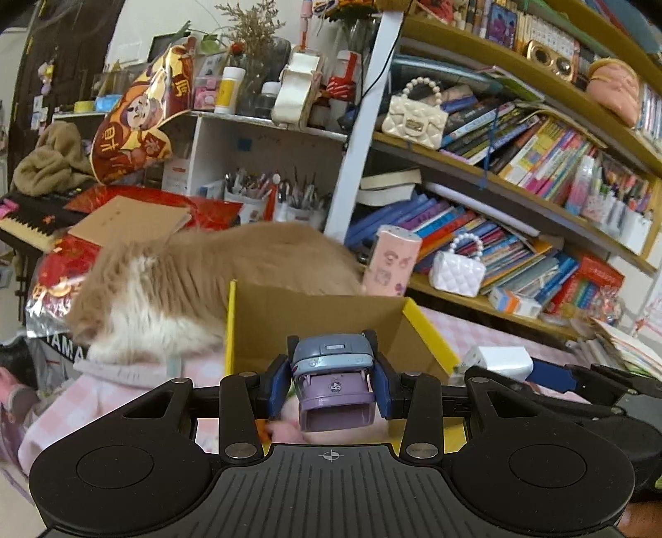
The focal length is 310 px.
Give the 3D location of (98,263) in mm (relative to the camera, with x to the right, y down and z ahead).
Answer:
(-312, -29, 323)

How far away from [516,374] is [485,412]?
0.13 meters

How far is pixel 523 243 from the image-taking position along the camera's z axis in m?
0.66

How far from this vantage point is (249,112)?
0.65 meters

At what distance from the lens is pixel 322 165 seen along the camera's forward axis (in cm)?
84.2

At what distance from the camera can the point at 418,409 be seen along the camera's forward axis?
78mm

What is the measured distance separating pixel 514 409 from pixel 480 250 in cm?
64.1

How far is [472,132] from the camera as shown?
55.8 centimetres

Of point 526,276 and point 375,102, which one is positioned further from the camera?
point 526,276

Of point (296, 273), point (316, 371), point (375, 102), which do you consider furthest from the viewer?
point (375, 102)

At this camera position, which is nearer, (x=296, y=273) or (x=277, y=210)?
(x=296, y=273)

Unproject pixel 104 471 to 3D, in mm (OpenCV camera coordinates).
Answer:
(-48, 39, 43)

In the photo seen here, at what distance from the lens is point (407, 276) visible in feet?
1.79

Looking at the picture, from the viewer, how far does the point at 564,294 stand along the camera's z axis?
0.67 meters

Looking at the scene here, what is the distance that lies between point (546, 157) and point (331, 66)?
568 millimetres

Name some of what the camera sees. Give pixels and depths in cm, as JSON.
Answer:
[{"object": "white block", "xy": [498, 360], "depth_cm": 17.6}]

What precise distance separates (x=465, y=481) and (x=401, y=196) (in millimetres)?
631

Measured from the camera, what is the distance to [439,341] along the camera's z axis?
331 mm
